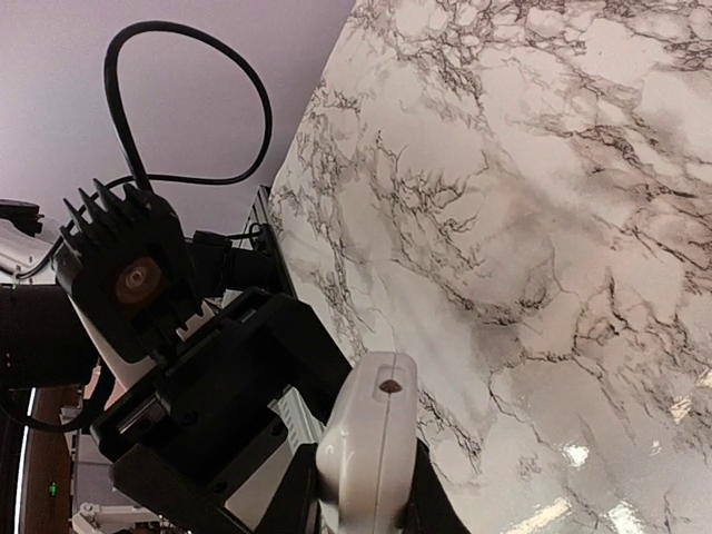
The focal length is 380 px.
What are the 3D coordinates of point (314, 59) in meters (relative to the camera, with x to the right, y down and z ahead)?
(-0.055, -0.340, 0.575)

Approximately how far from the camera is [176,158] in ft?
2.026

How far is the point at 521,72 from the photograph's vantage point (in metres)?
0.225

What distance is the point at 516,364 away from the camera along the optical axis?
20.3 centimetres

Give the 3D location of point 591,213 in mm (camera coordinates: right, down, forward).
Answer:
(130, -27, 175)

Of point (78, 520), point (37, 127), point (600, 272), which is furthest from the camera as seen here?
point (78, 520)

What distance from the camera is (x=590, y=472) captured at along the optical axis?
0.147 m

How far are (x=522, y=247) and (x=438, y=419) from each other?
0.129 metres

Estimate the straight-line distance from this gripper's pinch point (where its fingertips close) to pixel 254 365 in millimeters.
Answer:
69

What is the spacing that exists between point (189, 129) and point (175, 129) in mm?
26

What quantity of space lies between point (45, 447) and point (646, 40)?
5190 millimetres

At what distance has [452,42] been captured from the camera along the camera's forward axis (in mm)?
291

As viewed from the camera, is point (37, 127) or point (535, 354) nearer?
point (535, 354)

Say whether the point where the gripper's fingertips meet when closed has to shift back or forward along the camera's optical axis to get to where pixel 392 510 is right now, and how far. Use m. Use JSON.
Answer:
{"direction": "back", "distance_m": 0.031}

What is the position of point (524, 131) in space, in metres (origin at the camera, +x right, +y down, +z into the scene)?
(0.114, -0.085, 0.219)

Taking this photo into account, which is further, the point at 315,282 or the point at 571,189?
the point at 315,282

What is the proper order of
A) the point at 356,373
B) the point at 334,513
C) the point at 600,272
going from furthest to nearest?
the point at 600,272
the point at 356,373
the point at 334,513

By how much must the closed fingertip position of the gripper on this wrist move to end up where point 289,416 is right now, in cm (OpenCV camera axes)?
(-7.3, 13.6, 34.9)

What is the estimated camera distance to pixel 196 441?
0.140 m

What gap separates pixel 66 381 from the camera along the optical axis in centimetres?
15.5

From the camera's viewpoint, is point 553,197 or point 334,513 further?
point 553,197

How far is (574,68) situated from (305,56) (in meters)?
0.488

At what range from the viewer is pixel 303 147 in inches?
21.83

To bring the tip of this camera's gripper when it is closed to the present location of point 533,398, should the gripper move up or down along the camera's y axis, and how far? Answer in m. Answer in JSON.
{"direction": "down", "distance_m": 0.024}

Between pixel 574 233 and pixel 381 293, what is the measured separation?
17.9cm

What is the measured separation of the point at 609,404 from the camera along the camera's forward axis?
149 mm

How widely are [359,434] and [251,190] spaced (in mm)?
702
